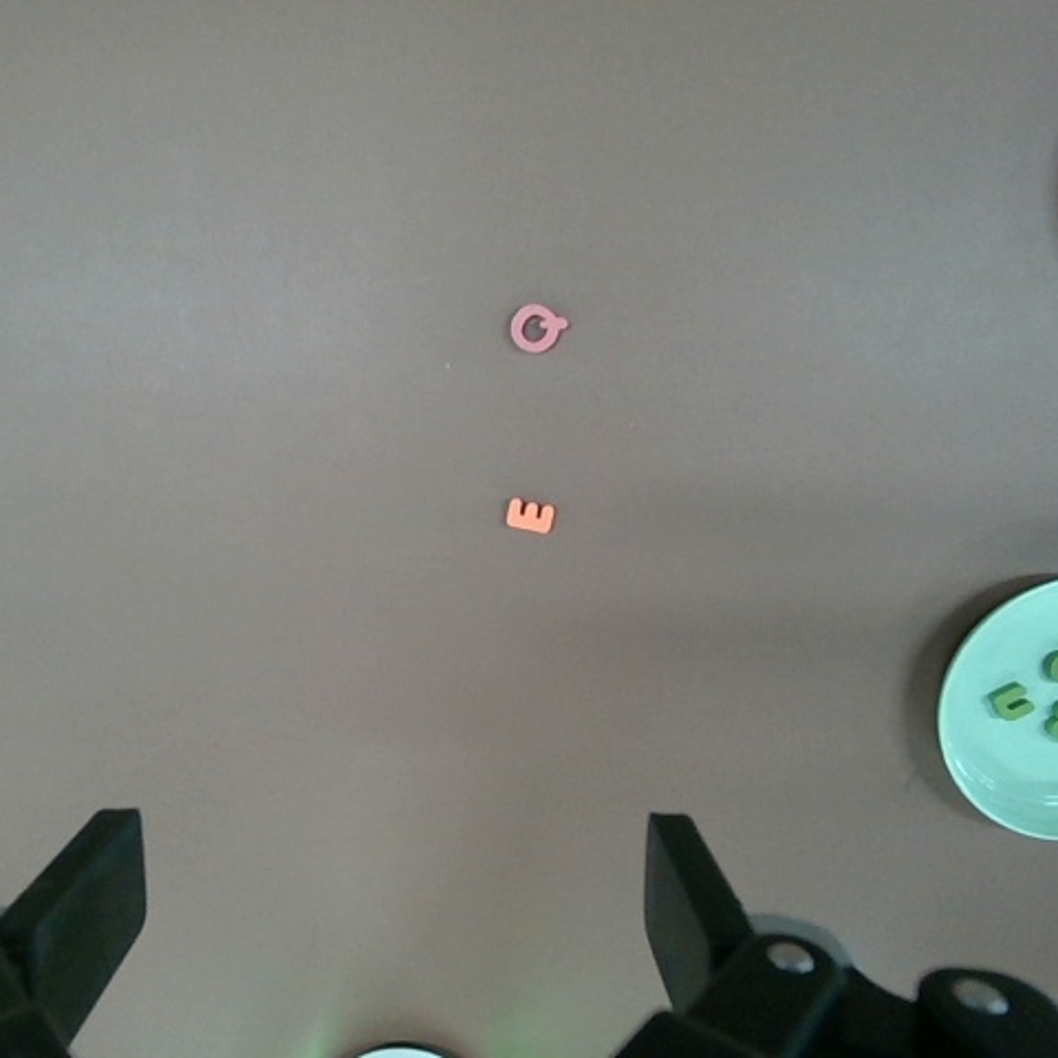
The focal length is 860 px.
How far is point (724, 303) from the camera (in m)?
0.591
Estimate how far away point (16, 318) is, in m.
0.617
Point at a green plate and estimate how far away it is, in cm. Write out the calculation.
Pixel: (1041, 765)
Edges: (1042, 587), (1042, 836)
Apparent span = 836 - 587 = 249 px
Physical span ≈ 18.4 cm
Distance from the camera = focal length * physical span / apparent span = 860 * 18.4 / 249 = 63.6 cm
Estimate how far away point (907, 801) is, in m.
0.647
